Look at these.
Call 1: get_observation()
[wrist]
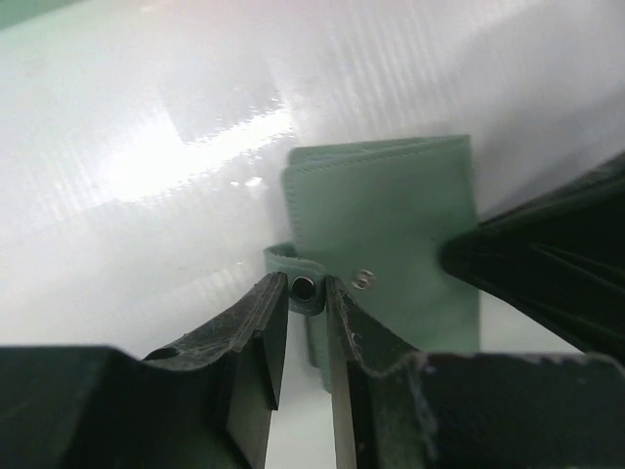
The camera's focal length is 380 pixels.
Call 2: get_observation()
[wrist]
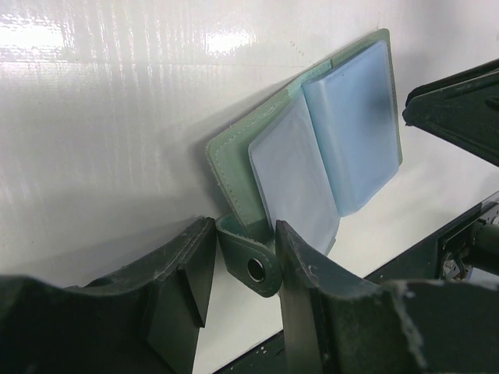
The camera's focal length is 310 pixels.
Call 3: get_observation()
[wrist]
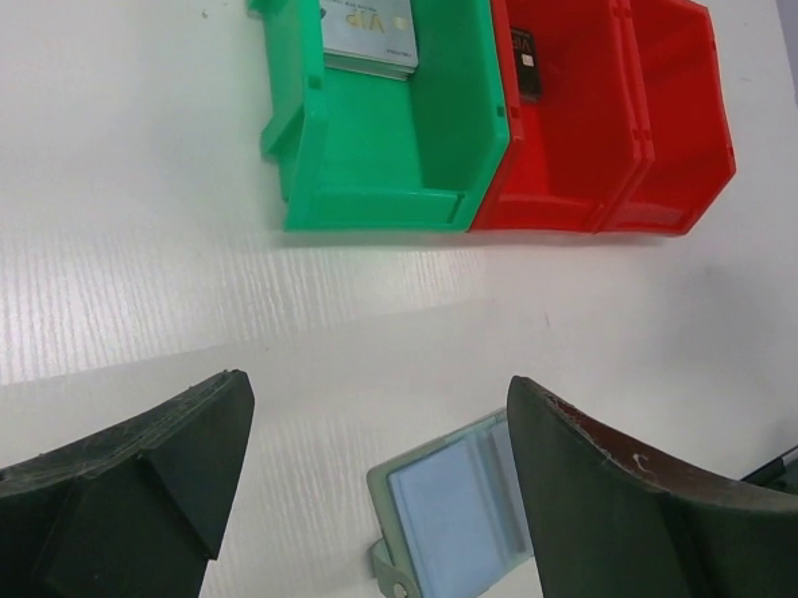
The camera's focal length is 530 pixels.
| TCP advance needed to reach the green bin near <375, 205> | 16 cm |
